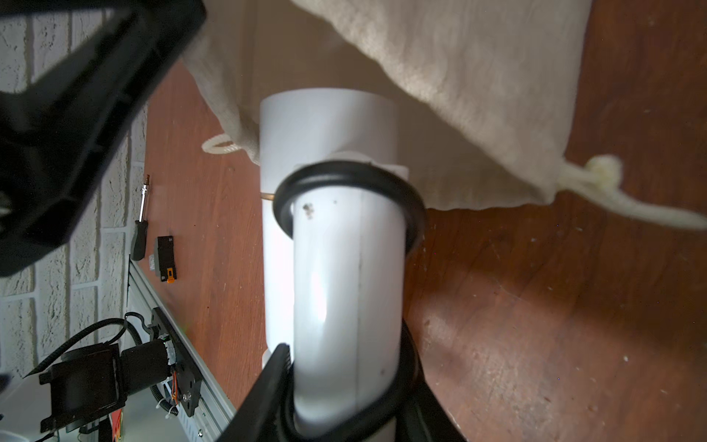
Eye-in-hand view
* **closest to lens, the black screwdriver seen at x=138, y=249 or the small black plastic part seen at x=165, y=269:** the small black plastic part
